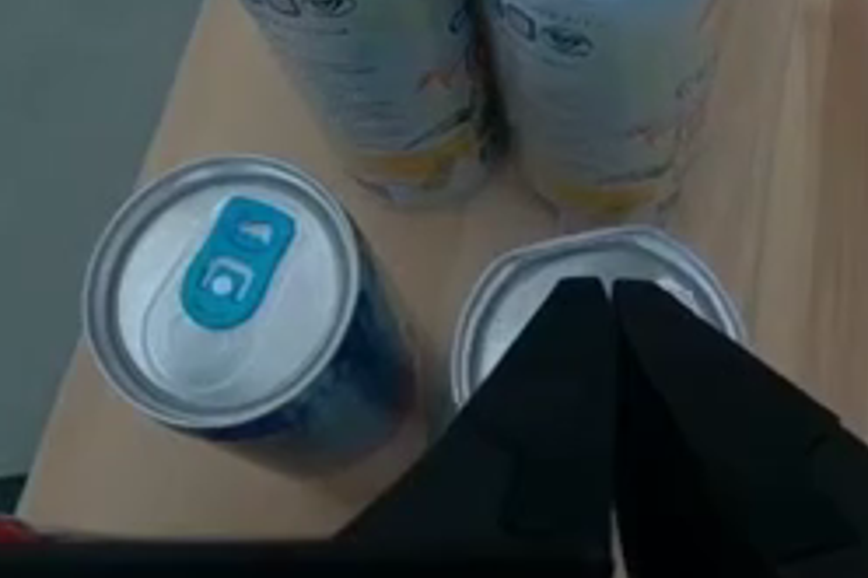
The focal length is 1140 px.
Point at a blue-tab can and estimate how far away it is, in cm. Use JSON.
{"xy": [250, 345], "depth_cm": 20.3}
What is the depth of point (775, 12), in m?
0.372
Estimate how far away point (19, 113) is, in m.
1.486
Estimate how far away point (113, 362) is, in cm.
20.3
